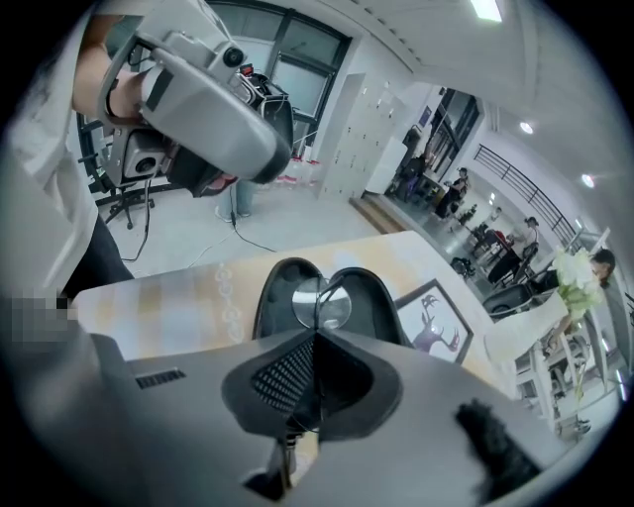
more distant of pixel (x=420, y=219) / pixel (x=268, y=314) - Pixel (x=420, y=219).
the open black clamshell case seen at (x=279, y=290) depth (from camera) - 5.9 in.
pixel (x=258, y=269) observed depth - 7.1 in.
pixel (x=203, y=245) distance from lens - 42.4 in.
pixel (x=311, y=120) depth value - 71.6 in.
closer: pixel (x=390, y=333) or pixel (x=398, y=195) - Pixel (x=390, y=333).
